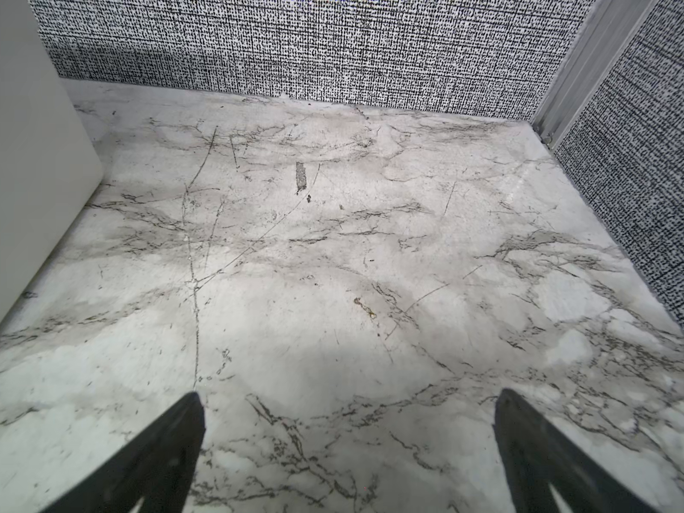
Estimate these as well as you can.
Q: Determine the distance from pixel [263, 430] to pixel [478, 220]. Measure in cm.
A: 22.7 centimetres
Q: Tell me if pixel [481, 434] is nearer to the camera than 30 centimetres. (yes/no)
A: yes
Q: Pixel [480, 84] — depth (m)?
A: 0.390 metres
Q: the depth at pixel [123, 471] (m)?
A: 0.066 metres
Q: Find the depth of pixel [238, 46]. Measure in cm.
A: 36.4 centimetres
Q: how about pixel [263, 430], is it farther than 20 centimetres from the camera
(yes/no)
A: no
